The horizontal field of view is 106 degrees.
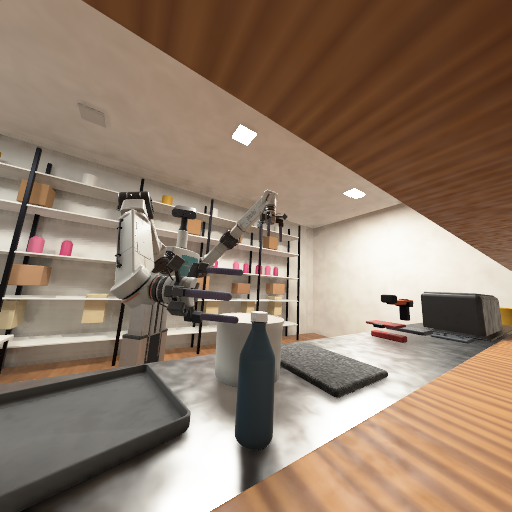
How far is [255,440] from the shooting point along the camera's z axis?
322 millimetres

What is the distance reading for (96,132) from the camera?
2.548 metres

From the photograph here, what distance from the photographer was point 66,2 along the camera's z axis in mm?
1358

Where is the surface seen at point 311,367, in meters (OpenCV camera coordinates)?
(0.180, 0.362, 0.626)

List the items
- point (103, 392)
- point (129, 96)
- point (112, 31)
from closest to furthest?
point (103, 392)
point (112, 31)
point (129, 96)

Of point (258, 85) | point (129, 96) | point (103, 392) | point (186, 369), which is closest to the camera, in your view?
point (258, 85)

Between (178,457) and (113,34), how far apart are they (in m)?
2.601

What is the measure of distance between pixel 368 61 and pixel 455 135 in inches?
11.94

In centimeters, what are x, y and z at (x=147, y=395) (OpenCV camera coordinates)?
(-25.4, 32.7, 45.1)

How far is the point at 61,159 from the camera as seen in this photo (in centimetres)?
298.8

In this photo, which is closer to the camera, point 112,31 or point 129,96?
point 112,31

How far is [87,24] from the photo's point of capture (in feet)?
4.822

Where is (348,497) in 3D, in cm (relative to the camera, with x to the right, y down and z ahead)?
(11.4, 29.7, 23.7)

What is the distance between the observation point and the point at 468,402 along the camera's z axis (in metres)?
0.469

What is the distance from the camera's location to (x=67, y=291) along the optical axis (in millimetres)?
2865

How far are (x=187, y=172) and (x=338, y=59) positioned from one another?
351.5 centimetres

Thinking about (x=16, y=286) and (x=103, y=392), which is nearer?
(x=103, y=392)

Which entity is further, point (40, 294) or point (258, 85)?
point (40, 294)

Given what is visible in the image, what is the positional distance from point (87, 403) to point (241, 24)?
2.417ft

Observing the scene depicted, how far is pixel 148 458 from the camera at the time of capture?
0.975 ft

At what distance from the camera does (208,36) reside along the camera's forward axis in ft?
0.932

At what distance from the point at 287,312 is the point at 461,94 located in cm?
499.5

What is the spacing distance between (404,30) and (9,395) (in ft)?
3.093
